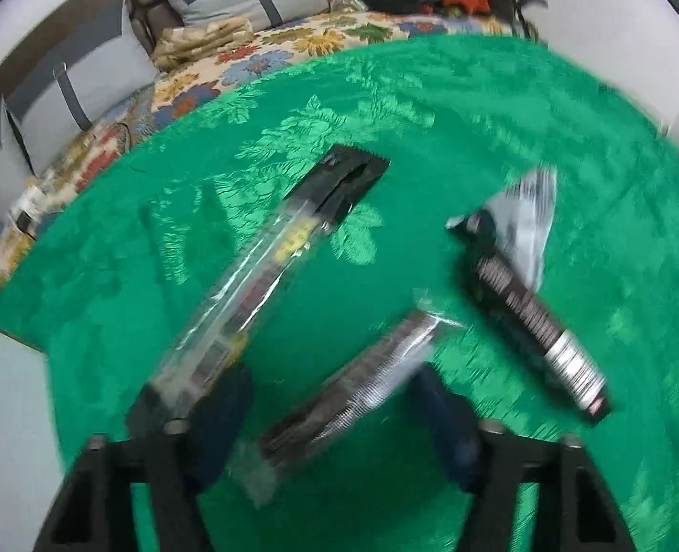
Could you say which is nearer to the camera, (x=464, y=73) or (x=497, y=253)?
(x=497, y=253)

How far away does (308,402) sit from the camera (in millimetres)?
112

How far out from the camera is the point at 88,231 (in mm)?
206

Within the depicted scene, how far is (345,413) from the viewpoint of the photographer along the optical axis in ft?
0.351

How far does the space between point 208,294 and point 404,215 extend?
0.378ft

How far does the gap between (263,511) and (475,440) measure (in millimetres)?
98

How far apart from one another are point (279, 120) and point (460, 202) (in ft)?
0.547

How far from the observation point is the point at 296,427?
0.106 meters

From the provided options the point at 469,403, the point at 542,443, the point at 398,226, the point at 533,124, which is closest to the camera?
the point at 542,443

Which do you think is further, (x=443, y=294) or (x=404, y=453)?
(x=443, y=294)

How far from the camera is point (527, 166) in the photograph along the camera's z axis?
0.567ft

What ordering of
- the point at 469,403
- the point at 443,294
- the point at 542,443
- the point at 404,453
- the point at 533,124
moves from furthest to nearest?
the point at 533,124 > the point at 443,294 > the point at 404,453 > the point at 469,403 > the point at 542,443

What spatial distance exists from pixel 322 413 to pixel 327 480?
3.2 cm

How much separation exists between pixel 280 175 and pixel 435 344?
14.4 cm

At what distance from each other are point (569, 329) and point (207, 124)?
0.335 m

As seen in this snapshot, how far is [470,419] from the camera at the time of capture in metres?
0.074

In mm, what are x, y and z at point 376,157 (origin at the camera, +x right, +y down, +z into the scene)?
(24, -76, 177)

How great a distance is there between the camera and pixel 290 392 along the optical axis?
123mm

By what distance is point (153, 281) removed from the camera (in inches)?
6.43

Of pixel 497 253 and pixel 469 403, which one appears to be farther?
pixel 497 253

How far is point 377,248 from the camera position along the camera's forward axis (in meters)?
0.154

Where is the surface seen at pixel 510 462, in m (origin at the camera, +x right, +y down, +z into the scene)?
(0.043, 0.046, 0.053)

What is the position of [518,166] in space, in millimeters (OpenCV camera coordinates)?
(128, -80, 173)
